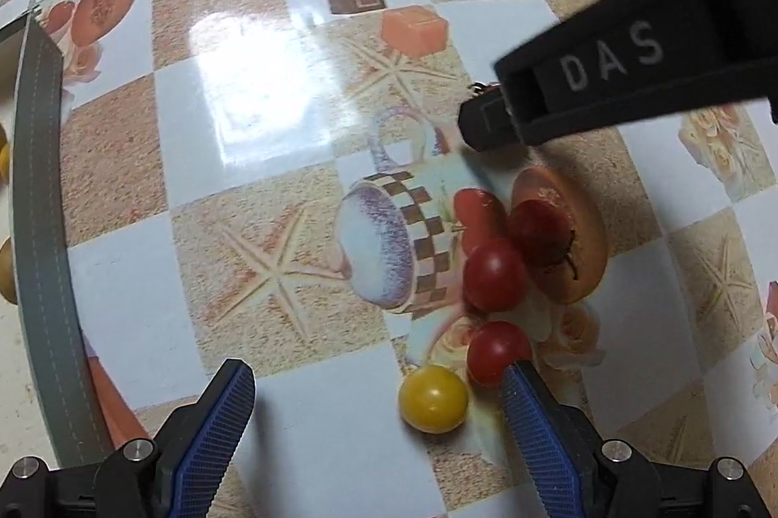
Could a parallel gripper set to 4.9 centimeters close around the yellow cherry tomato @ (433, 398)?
Yep

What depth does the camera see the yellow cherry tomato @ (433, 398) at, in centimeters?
Roughly 11.8 centimeters.

